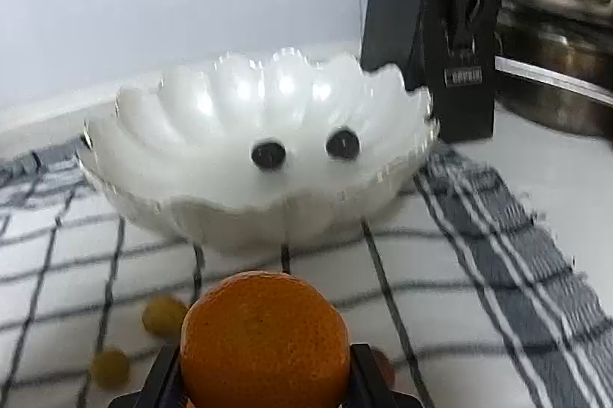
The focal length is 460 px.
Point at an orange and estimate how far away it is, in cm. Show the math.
Position in the image: (263, 353)
Opposite edges: (180, 356), (348, 356)
Span in the image = 348 - 180 = 168 px
Real span ~ 4.1 cm
Distance from the camera = focal length * real span / span in the image = 460 * 4.1 / 168 = 11.2 cm
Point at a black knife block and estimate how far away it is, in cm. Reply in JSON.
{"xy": [408, 7], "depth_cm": 35.6}
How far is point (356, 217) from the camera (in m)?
0.294
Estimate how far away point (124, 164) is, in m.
0.382
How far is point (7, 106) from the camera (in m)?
0.482
